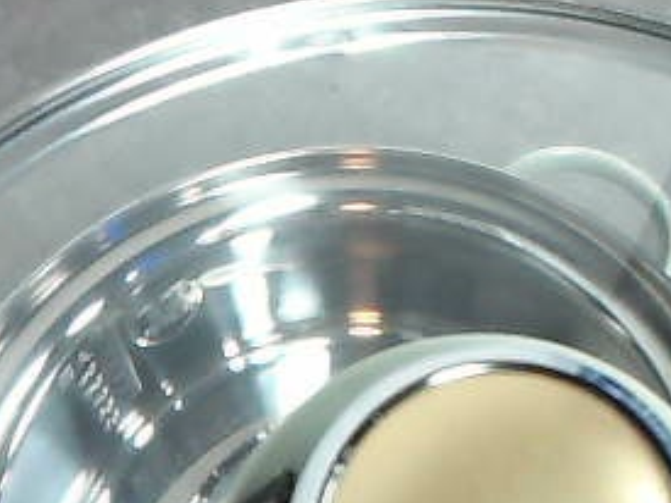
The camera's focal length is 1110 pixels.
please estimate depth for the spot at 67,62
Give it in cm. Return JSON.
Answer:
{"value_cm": 58.2}
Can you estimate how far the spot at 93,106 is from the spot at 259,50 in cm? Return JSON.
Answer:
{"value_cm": 3.2}
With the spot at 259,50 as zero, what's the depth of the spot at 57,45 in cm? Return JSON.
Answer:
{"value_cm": 37.1}
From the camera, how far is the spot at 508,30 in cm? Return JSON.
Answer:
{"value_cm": 22.8}
